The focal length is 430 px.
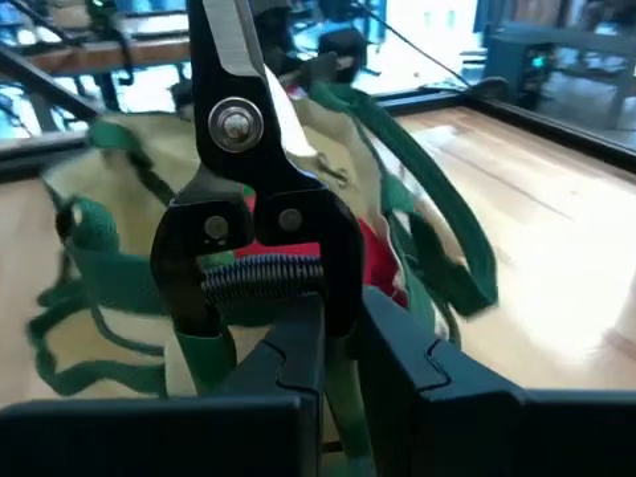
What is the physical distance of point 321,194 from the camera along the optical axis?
0.095 m

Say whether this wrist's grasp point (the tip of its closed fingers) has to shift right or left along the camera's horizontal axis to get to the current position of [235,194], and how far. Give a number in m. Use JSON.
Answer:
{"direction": "left", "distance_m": 0.026}

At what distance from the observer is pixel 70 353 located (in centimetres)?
26.7

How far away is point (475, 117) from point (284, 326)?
64.4cm

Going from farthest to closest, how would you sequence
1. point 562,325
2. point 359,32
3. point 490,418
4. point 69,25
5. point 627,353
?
1. point 69,25
2. point 359,32
3. point 562,325
4. point 627,353
5. point 490,418

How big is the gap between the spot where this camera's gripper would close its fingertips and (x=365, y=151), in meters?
0.084

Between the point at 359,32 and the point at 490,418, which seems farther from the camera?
the point at 359,32

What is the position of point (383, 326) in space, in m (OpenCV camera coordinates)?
(0.012, 0.016, 0.081)

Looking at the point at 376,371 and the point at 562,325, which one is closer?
the point at 376,371

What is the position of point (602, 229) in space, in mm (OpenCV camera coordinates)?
(248, -8, 380)

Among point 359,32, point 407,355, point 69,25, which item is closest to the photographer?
point 407,355

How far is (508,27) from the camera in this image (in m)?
3.346

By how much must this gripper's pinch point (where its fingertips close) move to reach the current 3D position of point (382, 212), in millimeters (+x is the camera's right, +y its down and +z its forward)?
(17, -27, 55)

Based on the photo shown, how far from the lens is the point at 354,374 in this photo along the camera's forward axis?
103mm

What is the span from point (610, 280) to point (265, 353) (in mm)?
339

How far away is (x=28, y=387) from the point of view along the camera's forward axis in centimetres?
25.2

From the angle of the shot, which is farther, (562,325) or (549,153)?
(549,153)

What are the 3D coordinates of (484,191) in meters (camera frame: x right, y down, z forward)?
(0.171, -0.049, 0.449)

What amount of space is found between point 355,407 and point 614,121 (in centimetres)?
354.1

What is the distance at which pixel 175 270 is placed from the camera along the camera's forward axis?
0.098m

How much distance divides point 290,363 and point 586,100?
3.736m

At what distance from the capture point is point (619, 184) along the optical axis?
45.1 cm

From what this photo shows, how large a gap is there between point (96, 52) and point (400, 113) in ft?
3.591

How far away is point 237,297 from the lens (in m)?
0.101

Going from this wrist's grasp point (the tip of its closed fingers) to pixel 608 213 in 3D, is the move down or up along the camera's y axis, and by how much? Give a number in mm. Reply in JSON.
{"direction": "up", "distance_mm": 40}

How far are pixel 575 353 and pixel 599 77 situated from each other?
3.444 m

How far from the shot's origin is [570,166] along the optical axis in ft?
1.612
